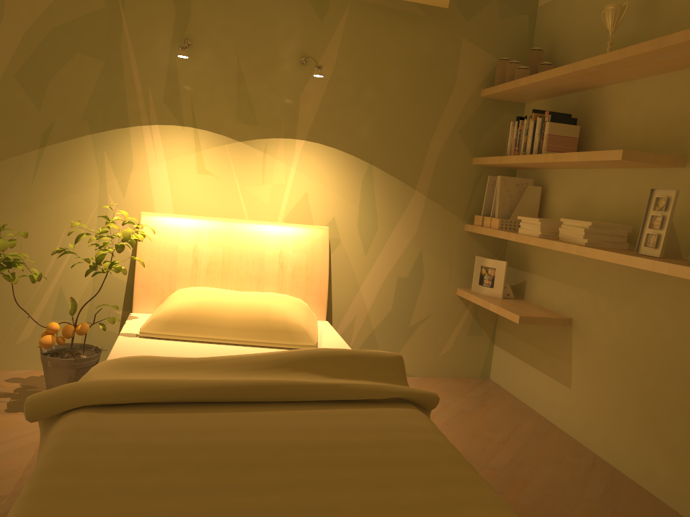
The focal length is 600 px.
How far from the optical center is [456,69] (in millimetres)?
3500

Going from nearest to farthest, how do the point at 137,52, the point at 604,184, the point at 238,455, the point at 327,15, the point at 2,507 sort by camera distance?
the point at 238,455
the point at 2,507
the point at 604,184
the point at 137,52
the point at 327,15

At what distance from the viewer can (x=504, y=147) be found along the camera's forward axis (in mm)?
3639

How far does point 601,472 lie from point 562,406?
1.65ft

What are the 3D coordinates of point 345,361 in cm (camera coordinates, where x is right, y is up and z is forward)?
(0, -39, 223)

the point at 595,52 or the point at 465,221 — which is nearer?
the point at 595,52

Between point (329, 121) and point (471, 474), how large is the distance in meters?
2.30

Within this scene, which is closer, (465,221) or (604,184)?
(604,184)

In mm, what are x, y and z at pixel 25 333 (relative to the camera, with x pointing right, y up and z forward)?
(-1687, -396, 3153)

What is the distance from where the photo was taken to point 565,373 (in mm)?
3077

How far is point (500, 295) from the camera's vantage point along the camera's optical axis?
11.3 feet

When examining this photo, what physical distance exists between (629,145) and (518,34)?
1199 mm

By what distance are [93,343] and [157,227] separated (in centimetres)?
74

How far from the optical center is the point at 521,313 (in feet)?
10.0

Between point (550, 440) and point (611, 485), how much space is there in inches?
17.2

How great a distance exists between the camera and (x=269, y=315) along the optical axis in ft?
8.93

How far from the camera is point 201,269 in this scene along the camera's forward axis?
315 centimetres

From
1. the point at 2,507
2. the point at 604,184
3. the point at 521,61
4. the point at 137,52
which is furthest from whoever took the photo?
the point at 521,61

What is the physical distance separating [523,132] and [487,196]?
18.1 inches

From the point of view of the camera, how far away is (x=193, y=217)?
3213 mm

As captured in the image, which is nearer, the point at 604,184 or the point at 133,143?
the point at 604,184

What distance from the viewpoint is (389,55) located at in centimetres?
340

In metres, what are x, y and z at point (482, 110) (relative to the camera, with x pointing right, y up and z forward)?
(0.82, 0.88, 3.57)
